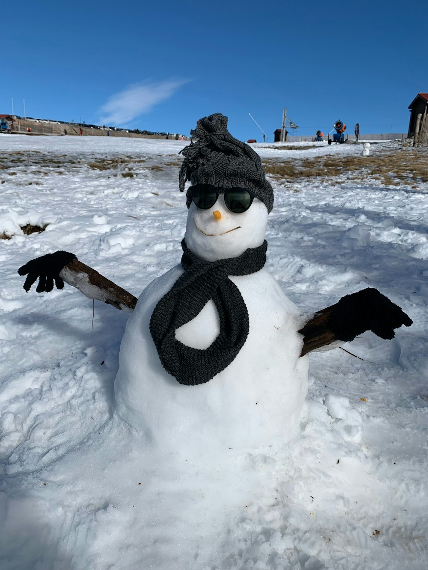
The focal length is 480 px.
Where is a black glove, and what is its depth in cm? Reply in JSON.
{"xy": [366, 316], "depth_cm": 99.6}
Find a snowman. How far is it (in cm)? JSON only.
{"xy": [218, 316], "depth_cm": 106.1}
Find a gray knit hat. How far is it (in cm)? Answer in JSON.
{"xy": [223, 162], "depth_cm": 110.9}
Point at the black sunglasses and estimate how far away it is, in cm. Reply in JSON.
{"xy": [230, 197], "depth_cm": 107.9}
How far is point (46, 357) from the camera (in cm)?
156.8
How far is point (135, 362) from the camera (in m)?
1.131
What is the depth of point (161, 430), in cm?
110.8
